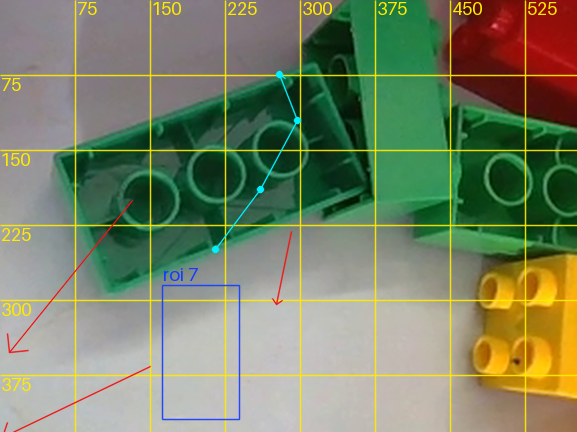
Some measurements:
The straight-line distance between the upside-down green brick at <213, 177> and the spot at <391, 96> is 0.043 metres.
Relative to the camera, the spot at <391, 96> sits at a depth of 0.174 metres.
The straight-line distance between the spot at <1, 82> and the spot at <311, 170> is 0.076 metres.
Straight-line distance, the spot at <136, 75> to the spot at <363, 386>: 0.095 metres.
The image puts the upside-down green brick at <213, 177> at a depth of 0.174 metres.
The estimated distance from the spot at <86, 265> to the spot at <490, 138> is 0.103 metres.
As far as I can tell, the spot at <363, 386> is 0.196 metres from the camera.
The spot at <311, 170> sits 0.184 metres from the camera.
